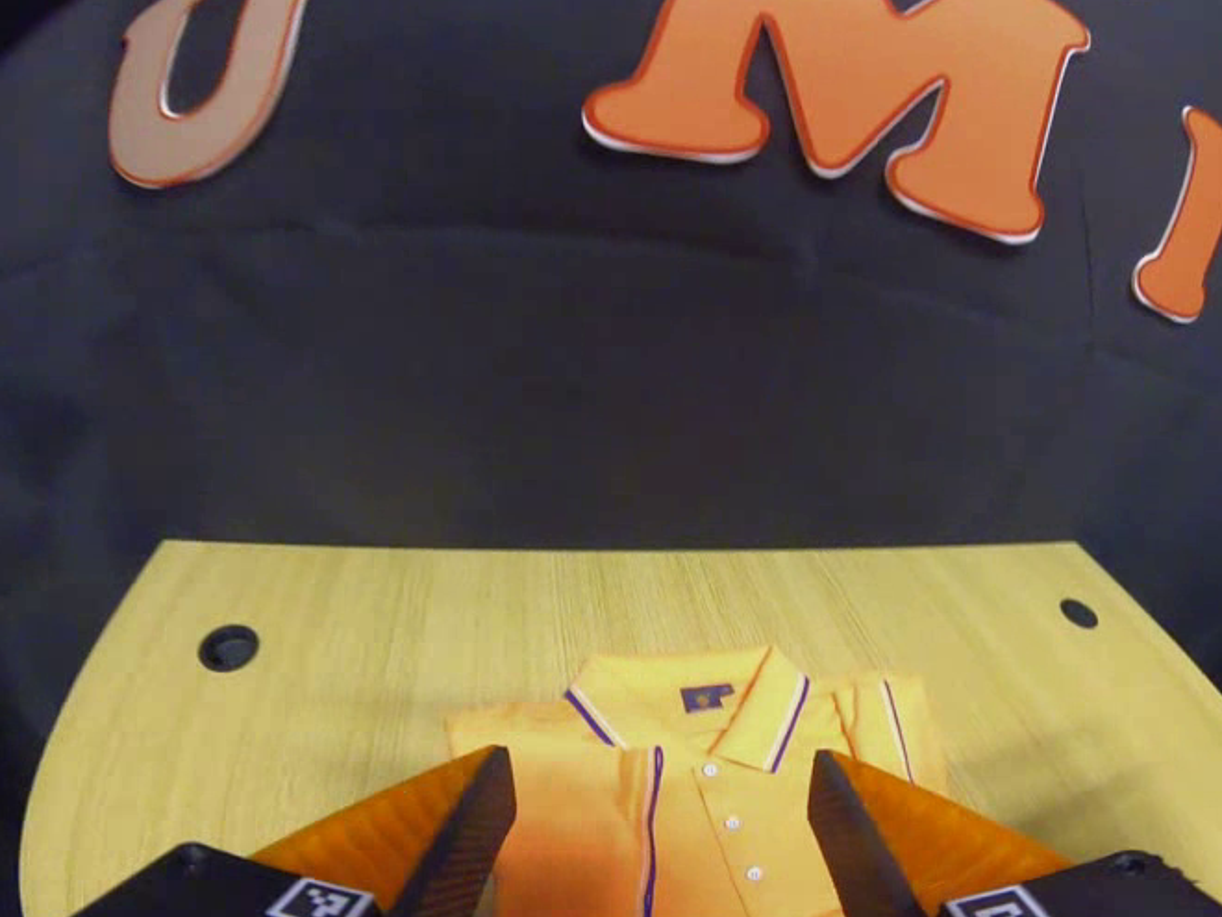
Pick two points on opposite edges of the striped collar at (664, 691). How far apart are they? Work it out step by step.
True size ≈ 15.2 cm
Opposite edges: (577, 677), (800, 714)
Size in the image = √((800 - 577)² + (714 - 677)²) = 226 px
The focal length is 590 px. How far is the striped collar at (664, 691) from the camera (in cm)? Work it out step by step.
Distance = focal length · true size / size in the image = 590 · 15.2 / 226 = 39.7 cm
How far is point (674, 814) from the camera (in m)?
0.30
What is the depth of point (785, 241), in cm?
36.0
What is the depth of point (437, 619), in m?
0.45
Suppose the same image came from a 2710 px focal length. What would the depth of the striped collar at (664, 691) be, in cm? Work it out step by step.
Distance = focal length · true size / size in the image = 2710 · 15.2 / 226 = 182.3 cm
